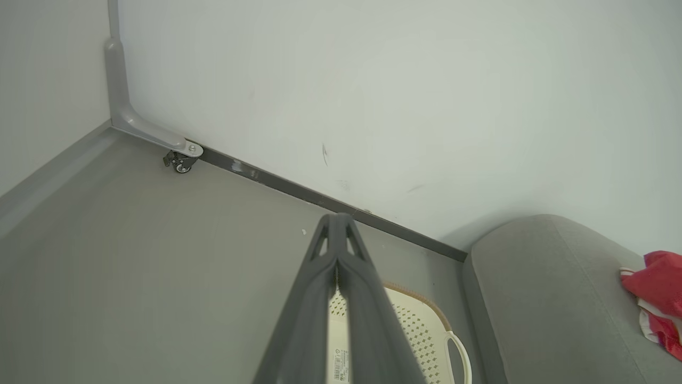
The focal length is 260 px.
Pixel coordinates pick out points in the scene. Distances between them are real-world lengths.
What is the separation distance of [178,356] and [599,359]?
69.8 cm

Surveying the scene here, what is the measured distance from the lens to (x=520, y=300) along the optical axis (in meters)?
0.562

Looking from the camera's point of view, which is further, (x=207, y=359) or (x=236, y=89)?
(x=236, y=89)

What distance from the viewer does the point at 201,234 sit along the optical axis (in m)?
0.567

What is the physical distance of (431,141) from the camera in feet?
1.989

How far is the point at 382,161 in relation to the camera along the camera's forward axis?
25.95 inches

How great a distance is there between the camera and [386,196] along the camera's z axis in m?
0.737

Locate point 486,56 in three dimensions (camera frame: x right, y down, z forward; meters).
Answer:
(0.270, -0.239, 0.475)

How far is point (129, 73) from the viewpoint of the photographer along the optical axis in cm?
55.4

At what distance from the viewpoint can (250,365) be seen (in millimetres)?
445

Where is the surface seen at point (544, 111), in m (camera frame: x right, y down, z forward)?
(0.422, -0.153, 0.527)

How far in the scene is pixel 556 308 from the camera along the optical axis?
0.495 metres

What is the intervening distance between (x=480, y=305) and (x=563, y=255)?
238 millimetres

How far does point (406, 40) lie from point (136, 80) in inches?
23.24

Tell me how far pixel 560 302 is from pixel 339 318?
1.434 ft
